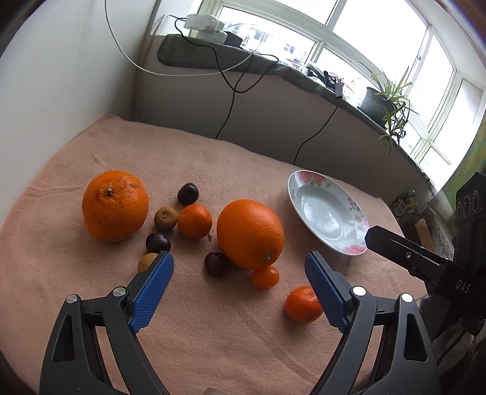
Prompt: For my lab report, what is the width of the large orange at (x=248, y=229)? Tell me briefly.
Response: The large orange at (x=248, y=229) is approximately 6.1 cm in width.

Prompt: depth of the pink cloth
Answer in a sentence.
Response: The photo places the pink cloth at a depth of 13.3 cm.

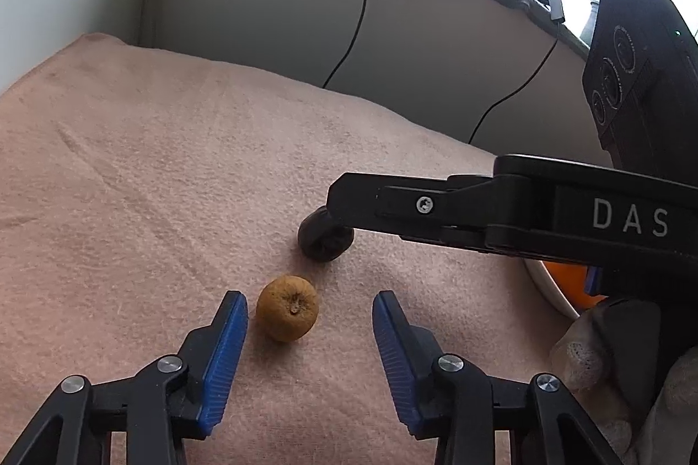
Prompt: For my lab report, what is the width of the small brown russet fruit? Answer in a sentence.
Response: The small brown russet fruit is approximately 2.7 cm in width.

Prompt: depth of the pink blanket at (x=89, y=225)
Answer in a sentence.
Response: The photo places the pink blanket at a depth of 13.5 cm.

